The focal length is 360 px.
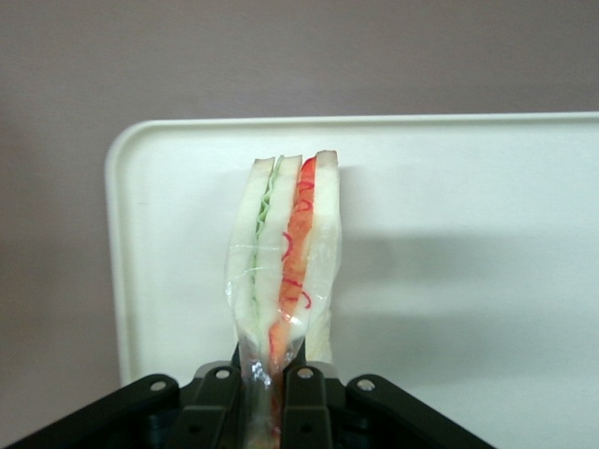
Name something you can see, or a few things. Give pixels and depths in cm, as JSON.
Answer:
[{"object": "tray", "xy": [468, 243], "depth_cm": 23.2}, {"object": "sandwich", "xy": [285, 253], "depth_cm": 14.3}]

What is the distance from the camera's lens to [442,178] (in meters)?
0.228

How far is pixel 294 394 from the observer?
10.6 centimetres

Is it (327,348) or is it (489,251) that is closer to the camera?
(327,348)

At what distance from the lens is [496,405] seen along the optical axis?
245 mm

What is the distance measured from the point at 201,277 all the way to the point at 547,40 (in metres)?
0.260

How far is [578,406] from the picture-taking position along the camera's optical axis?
0.240 metres

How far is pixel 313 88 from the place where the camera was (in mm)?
228

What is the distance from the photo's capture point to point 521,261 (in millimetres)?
231

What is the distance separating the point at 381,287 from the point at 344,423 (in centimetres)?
14.0

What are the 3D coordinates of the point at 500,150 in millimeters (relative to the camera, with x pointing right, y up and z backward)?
(123, 49, -224)

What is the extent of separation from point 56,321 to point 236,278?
0.200 m

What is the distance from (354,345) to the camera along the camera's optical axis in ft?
0.806

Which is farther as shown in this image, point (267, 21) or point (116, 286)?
point (116, 286)

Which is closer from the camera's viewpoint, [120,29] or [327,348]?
[327,348]

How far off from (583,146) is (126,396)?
269 mm

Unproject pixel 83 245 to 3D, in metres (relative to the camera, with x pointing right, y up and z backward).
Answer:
(-0.153, -0.011, -0.253)

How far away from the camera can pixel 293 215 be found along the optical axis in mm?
153
